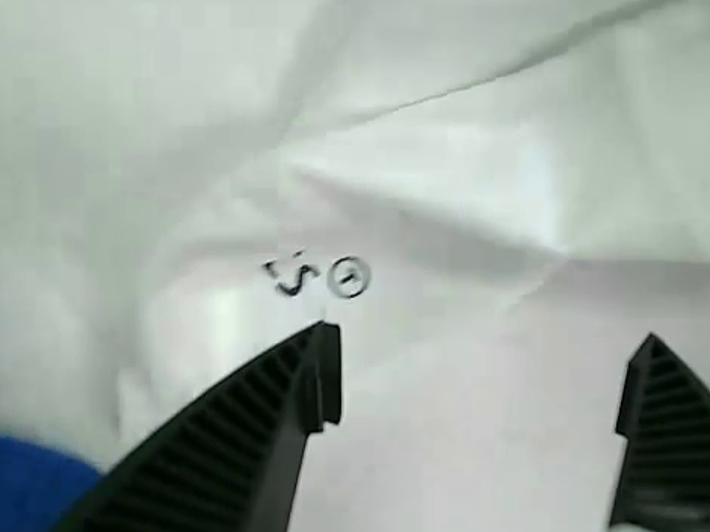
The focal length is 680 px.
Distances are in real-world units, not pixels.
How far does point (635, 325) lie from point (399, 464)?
0.297 feet

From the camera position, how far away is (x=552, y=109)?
190 millimetres

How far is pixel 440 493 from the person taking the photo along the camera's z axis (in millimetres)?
238

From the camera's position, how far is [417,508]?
0.24 metres

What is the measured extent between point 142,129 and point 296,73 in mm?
48

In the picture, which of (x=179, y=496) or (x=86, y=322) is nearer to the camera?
(x=179, y=496)

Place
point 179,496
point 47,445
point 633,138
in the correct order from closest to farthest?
point 179,496, point 633,138, point 47,445

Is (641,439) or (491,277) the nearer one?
(641,439)

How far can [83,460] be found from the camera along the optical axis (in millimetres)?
243

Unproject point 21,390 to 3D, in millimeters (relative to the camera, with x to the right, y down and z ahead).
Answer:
(-112, 42, 235)

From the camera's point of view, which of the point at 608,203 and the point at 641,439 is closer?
the point at 641,439

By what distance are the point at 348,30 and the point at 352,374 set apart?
10.7 centimetres

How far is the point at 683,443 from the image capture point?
0.10 meters

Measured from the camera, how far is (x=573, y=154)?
19.4cm

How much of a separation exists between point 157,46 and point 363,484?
0.16 meters

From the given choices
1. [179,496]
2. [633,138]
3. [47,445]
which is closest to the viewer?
[179,496]

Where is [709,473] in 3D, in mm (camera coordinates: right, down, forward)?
(46, 27, 89)

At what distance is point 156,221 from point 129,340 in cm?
4.3

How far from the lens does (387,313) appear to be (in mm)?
216

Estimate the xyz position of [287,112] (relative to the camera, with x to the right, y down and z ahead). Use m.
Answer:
(-0.019, -0.044, 0.195)

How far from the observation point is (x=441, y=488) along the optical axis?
237 mm

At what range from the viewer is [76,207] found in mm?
210

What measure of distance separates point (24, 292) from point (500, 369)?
0.505ft
